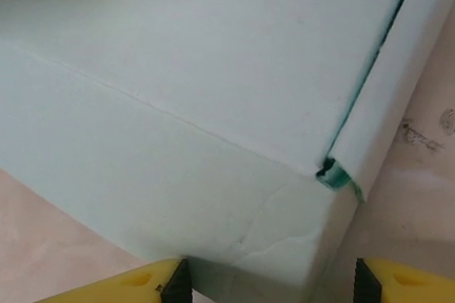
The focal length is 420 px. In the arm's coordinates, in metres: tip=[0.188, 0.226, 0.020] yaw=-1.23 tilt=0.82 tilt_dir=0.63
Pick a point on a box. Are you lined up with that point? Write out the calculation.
Box: pixel (193, 74)
Spot straight below the gripper: (274, 279)
Gap right in the picture ≈ -0.012 m
Gap up in the picture ≈ 0.042 m
Picture right, in the arm's axes = (cos(yaw), sin(yaw)) = (cos(-1.23), sin(-1.23)) = (0.334, -0.942)
Picture up, in the arm's axes = (-sin(yaw), cos(yaw)) = (0.942, 0.334)
Move = gap right × picture right + gap up × picture up = -0.012 × (0.334, -0.942) + 0.042 × (0.942, 0.334) = (0.036, 0.025) m
Target = tip + move = (0.188, 0.226) + (0.036, 0.025) = (0.224, 0.251) m
Distance to move = √(0.036² + 0.025²) = 0.044 m
Lined up (within 0.02 m)? 0.044 ≥ 0.02, so no
